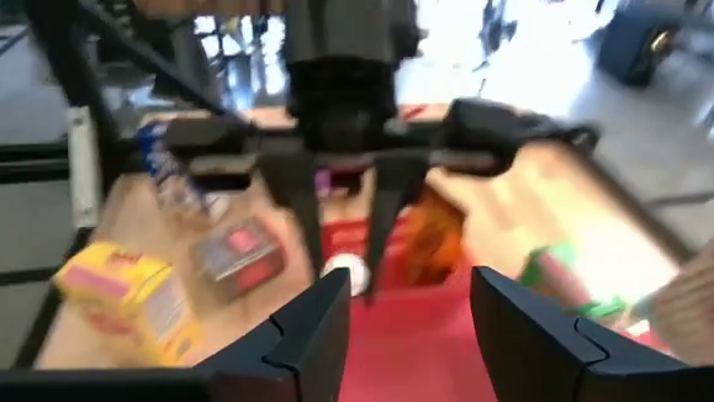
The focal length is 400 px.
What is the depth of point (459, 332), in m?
0.41
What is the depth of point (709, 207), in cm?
196.7
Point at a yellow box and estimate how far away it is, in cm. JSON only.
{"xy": [119, 284], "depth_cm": 28.3}
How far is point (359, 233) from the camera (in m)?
0.46
